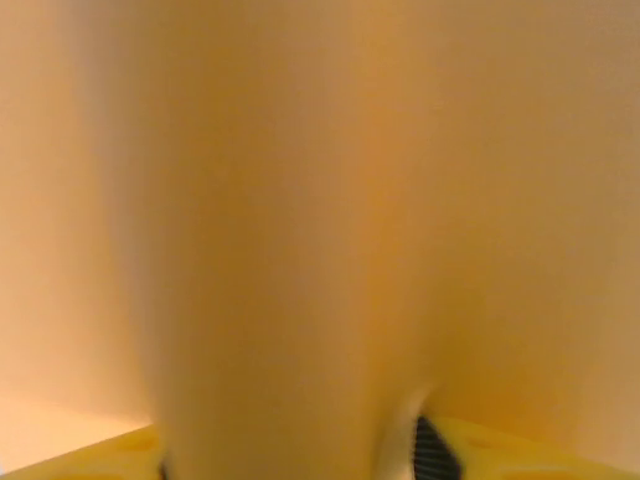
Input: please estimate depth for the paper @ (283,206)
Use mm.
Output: That's 71 millimetres.
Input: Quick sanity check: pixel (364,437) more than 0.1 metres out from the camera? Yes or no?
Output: No.
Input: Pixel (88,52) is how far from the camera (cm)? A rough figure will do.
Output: Estimated at 7 centimetres.
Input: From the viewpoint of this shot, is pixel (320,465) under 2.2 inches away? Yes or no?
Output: No.
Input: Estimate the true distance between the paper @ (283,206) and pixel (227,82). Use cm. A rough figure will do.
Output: Somewhere around 2 centimetres.
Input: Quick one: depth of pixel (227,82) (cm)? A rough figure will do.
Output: Maybe 7 centimetres.
